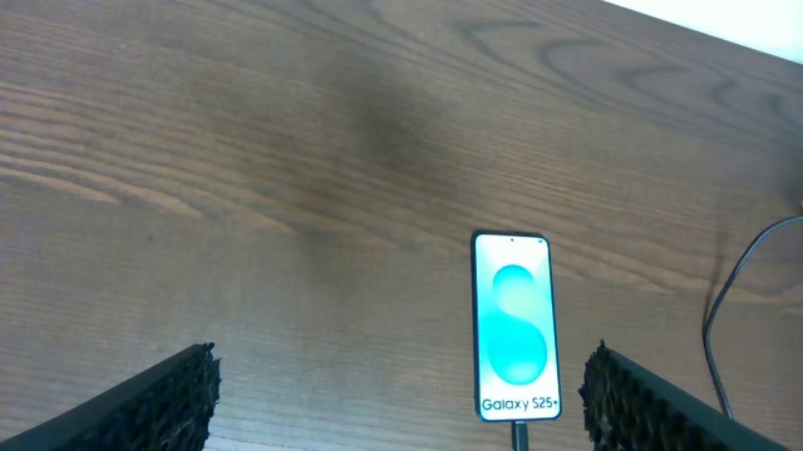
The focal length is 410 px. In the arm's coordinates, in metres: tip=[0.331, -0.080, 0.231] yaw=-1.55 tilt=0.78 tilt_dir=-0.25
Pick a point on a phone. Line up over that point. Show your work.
Phone: at (517, 370)
Going straight down, the gripper lands at: (323, 353)
Gap right in the picture: about 0.162 m
Gap up in the picture: about -0.012 m
Picture right, in the arm's axes = (cos(yaw), sin(yaw)) = (cos(-1.55), sin(-1.55)) = (0.021, -1.000)
Picture up, in the arm's axes = (-sin(yaw), cos(yaw)) = (1.000, 0.021)
Move = gap right * picture right + gap up * picture up = 0.162 * (0.021, -1.000) + (-0.012) * (1.000, 0.021) = (-0.009, -0.162) m
Goal = tip + move = (0.331, -0.080) + (-0.009, -0.162) = (0.322, -0.242) m
Length of the move = sqrt((-0.009)^2 + (-0.162)^2) = 0.162 m
Lined up before the move (within 0.02 m)? 0.162 >= 0.02, so no
